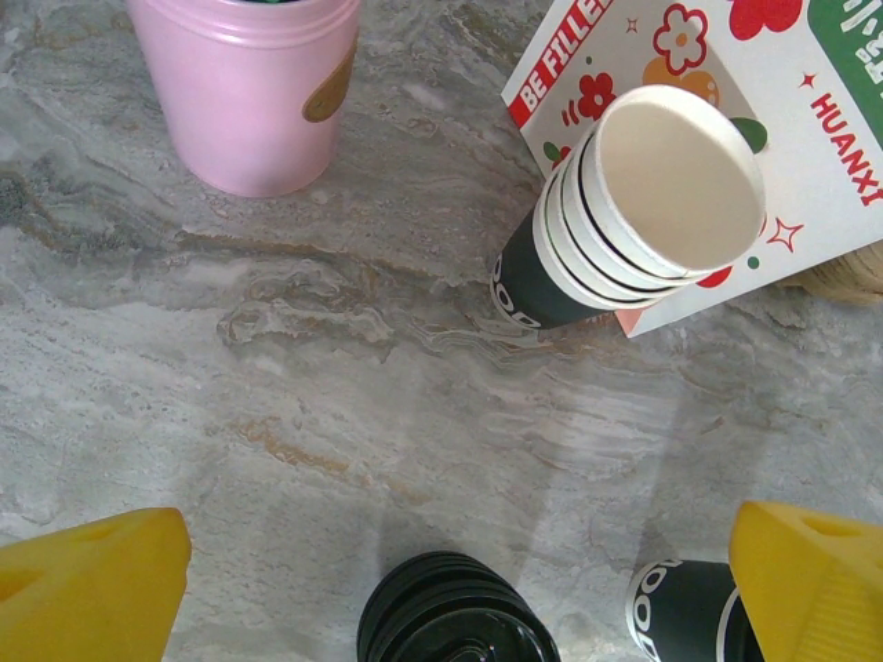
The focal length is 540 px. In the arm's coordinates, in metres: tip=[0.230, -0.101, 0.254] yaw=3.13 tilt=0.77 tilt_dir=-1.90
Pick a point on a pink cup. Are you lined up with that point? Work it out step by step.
Pink cup: pixel (250, 76)
Spot straight below the gripper: (336, 501)
Error right in the image ≈ -0.057 m
Error up in the image ≈ 0.181 m
Image right, in the arm's axes = (cos(yaw), sin(yaw)) = (cos(3.13), sin(3.13)) = (-1.000, 0.012)
Image up, in the arm's axes = (-sin(yaw), cos(yaw)) = (-0.012, -1.000)
Move = error right * image right + error up * image up = -0.057 * (-1.000, 0.012) + 0.181 * (-0.012, -1.000) = (0.055, -0.182) m
Target = tip + move = (0.230, -0.101) + (0.055, -0.182) = (0.285, -0.283) m
Length of the move = sqrt(0.055^2 + (-0.182)^2) = 0.190 m
Lined up (within 0.02 m)? 0.190 >= 0.02, so no
